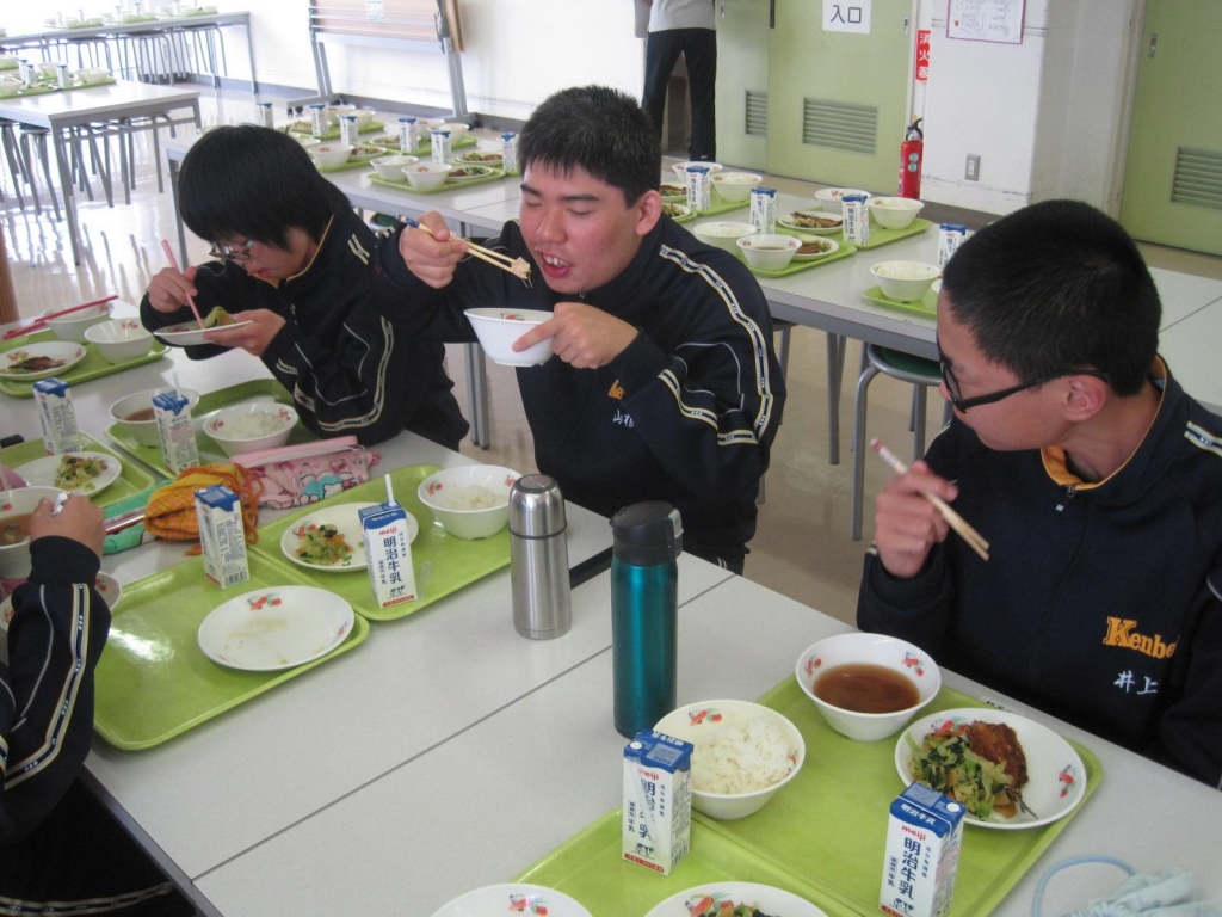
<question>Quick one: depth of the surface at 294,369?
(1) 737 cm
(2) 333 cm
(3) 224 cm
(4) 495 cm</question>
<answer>3</answer>
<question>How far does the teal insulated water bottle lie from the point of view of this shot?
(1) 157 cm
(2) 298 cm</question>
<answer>1</answer>
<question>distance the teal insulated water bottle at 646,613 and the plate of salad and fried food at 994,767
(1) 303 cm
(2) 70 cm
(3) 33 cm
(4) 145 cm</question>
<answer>3</answer>
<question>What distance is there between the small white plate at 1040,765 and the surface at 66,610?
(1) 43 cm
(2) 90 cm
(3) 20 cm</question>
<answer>2</answer>
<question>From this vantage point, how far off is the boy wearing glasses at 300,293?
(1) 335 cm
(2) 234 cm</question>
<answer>2</answer>
